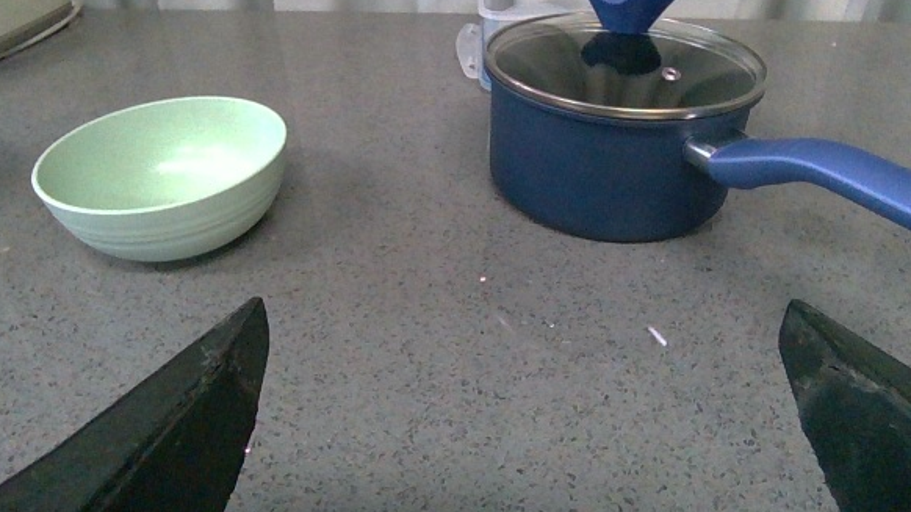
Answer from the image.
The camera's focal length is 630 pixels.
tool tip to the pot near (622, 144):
0.25 m
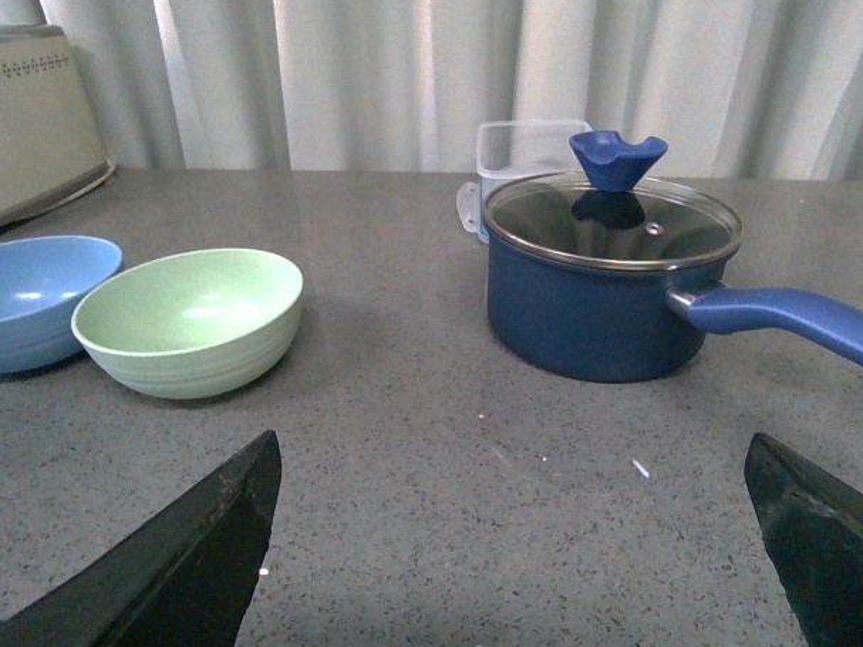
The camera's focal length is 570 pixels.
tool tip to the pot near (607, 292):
0.24 m
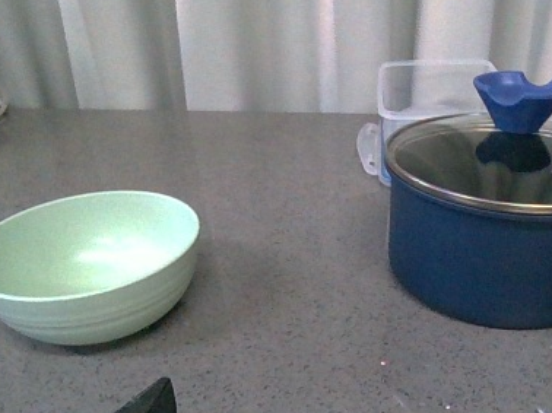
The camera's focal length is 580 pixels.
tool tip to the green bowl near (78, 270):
0.36 m
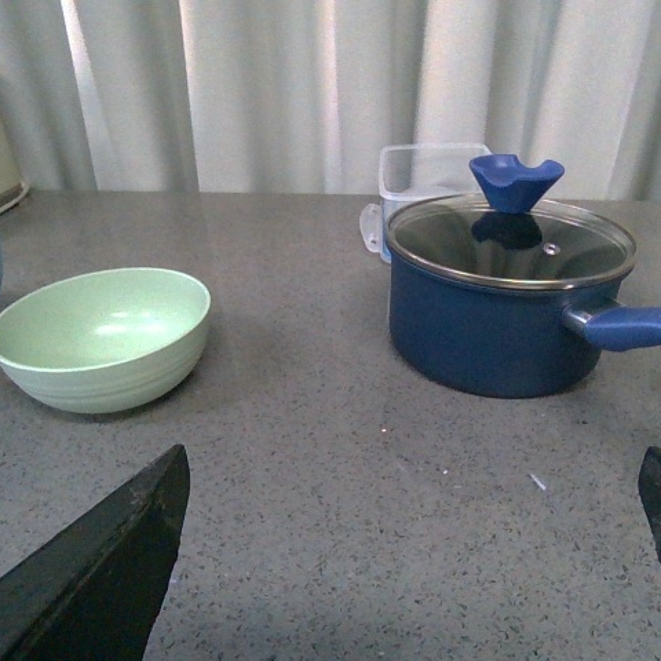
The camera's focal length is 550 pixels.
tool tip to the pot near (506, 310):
0.24 m
